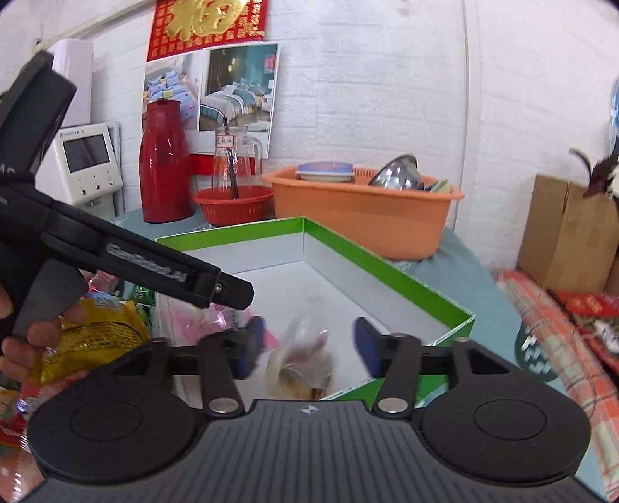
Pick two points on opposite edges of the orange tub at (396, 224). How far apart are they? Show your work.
True span ≈ 27.0 cm
Edges: (273, 193), (444, 226)
Span in the image = √((444 − 273)² + (226 − 193)²) = 174 px
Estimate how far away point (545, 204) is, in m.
0.502
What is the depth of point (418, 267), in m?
0.418
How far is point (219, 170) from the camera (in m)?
0.590
